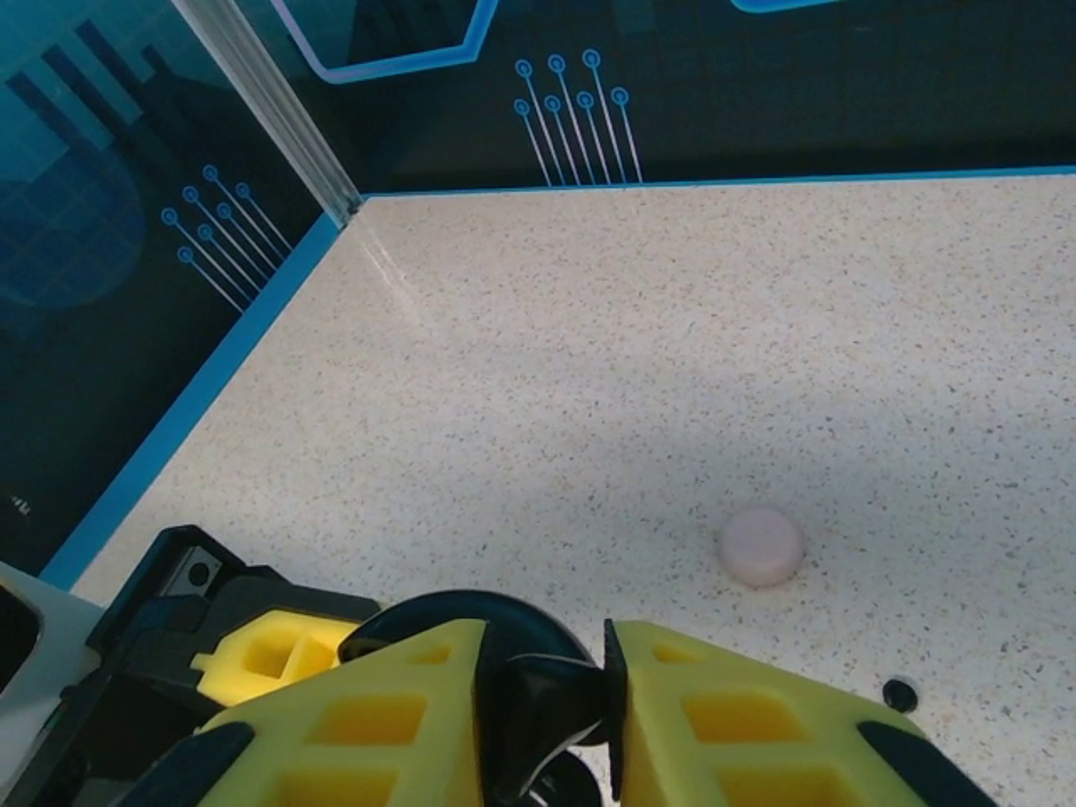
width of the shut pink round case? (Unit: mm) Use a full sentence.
In reality, the shut pink round case is 49mm wide.

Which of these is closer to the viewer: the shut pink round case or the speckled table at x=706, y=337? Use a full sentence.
Comparing the shut pink round case with the speckled table, the nearer to the camera is the shut pink round case.

